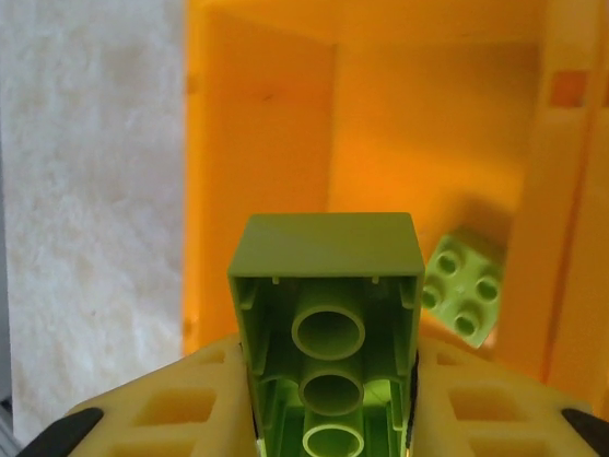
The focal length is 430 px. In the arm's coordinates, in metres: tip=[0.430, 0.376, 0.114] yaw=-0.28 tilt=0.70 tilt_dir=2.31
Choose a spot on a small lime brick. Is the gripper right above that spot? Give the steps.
Small lime brick: pixel (465, 289)
Where the gripper would land: (334, 361)
Offset right in the picture ≈ 0.003 m
Offset up in the picture ≈ -0.004 m
Picture right, in the arm's axes = (cos(yaw), sin(yaw)) = (cos(-0.28), sin(-0.28)) = (0.961, -0.276)
Picture up, in the arm's axes = (-sin(yaw), cos(yaw)) = (0.276, 0.961)
Move = offset right × picture right + offset up × picture up = 0.003 × (0.961, -0.276) + (-0.004) × (0.276, 0.961) = (0.002, -0.005) m
New position = tip + move = (0.430, 0.376) + (0.002, -0.005) = (0.432, 0.371) m
Length of the move = √(0.002² + (-0.005)²) = 0.005 m
Lined up (within 0.02 m)? 0.005 < 0.02, so yes
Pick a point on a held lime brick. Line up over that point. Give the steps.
Held lime brick: pixel (326, 305)
Where the gripper would land: (334, 361)
Offset right in the picture ≈ 0.008 m
Offset up in the picture ≈ 0.019 m
Picture right, in the arm's axes = (cos(yaw), sin(yaw)) = (cos(-0.28), sin(-0.28)) = (0.961, -0.276)
Picture up, in the arm's axes = (-sin(yaw), cos(yaw)) = (0.276, 0.961)
Move = offset right × picture right + offset up × picture up = 0.008 × (0.961, -0.276) + 0.019 × (0.276, 0.961) = (0.013, 0.016) m
New position = tip + move = (0.430, 0.376) + (0.013, 0.016) = (0.443, 0.392) m
Length of the move = √(0.013² + 0.016²) = 0.021 m
Lined up already (within 0.02 m)? 0.021 ≥ 0.02, so no
